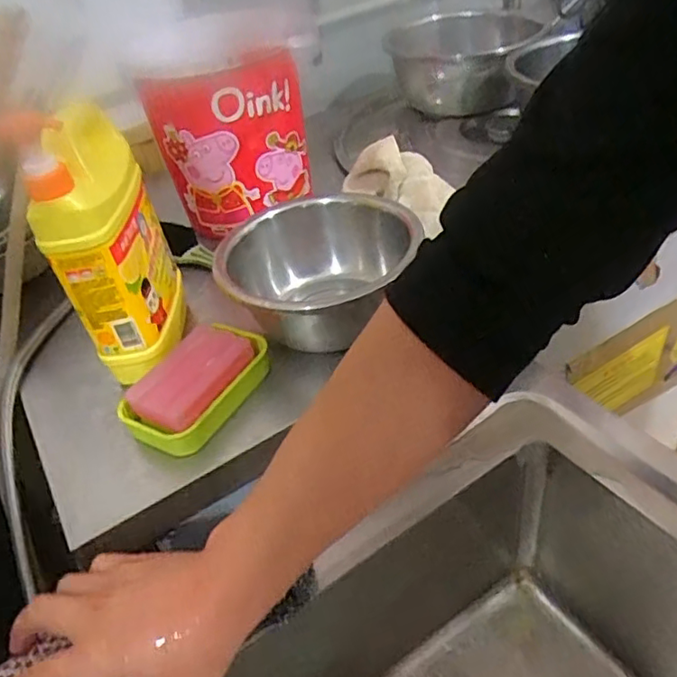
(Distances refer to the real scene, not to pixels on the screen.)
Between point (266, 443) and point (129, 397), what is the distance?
4.94 inches

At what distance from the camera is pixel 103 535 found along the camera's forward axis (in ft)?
1.501

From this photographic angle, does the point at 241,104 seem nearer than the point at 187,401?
No

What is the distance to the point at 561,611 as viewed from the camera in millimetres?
657

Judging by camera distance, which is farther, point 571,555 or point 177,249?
point 177,249

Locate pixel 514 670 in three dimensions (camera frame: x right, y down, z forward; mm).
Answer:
(182, 343, 619)

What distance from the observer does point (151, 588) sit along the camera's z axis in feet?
1.247

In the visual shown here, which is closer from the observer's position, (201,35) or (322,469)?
(322,469)

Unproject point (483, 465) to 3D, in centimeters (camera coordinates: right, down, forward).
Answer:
(13.1, 11.5, 54.0)

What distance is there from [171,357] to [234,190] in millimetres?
255

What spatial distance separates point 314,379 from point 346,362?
0.625 ft

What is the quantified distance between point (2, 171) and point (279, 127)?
0.585 m

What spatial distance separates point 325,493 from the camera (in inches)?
13.85

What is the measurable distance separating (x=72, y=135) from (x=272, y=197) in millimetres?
268

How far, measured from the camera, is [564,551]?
0.604 metres

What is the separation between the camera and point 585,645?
0.632m

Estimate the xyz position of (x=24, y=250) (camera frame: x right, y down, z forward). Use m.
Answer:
(-0.351, -0.098, 0.668)

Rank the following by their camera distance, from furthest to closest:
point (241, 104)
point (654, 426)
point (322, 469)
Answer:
point (654, 426) > point (241, 104) > point (322, 469)

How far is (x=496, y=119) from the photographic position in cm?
86.9

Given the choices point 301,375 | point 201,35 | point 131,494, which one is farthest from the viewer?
point 201,35

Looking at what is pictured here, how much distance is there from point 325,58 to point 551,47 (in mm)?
339

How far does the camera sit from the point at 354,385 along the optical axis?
0.353 metres

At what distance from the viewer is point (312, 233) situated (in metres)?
0.647
